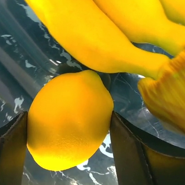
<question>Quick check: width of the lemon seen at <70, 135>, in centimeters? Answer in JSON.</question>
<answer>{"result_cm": 6.2}</answer>
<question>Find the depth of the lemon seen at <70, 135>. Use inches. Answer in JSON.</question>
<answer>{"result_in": 4.9}</answer>
